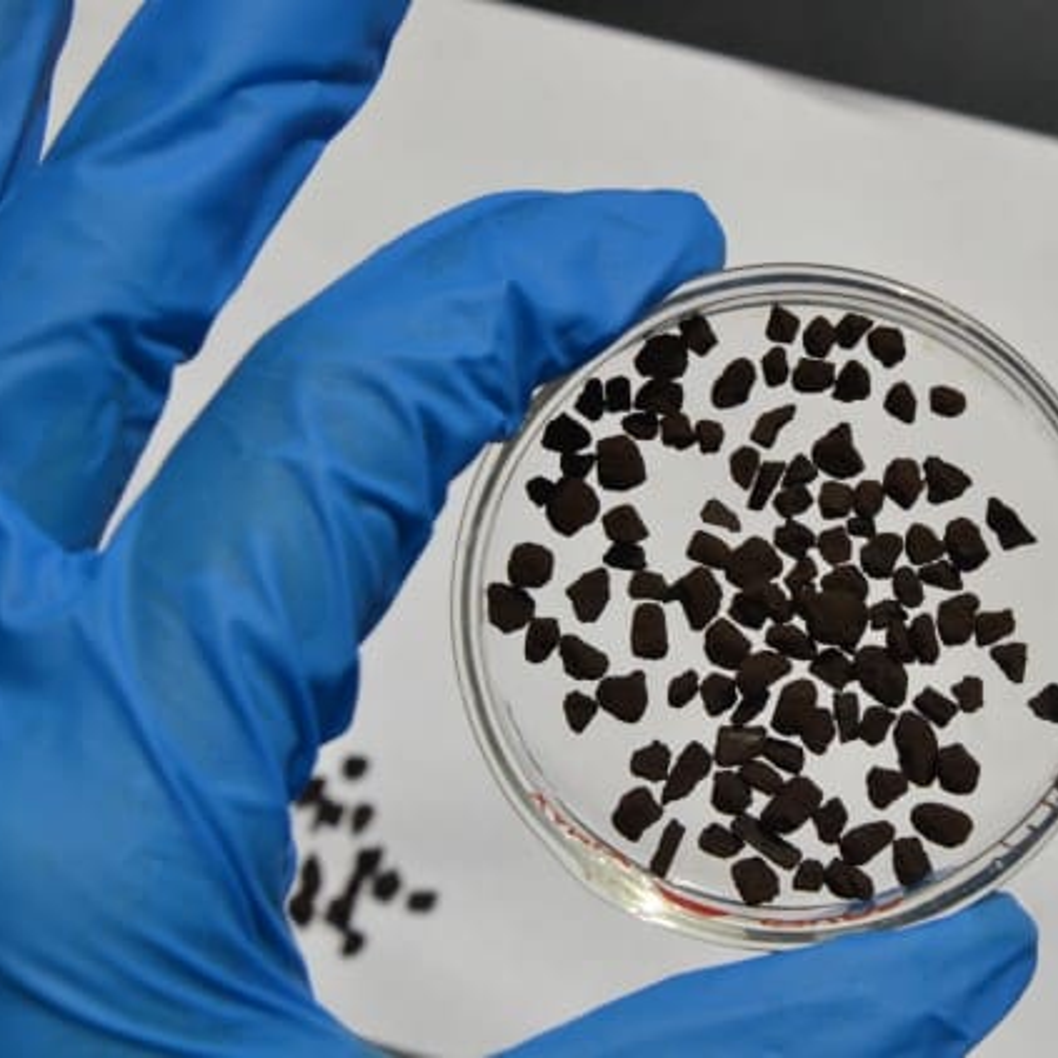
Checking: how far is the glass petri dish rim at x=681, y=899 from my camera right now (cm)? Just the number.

23.9

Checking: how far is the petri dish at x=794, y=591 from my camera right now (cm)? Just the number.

24.3

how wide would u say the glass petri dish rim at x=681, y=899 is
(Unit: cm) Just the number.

6.8

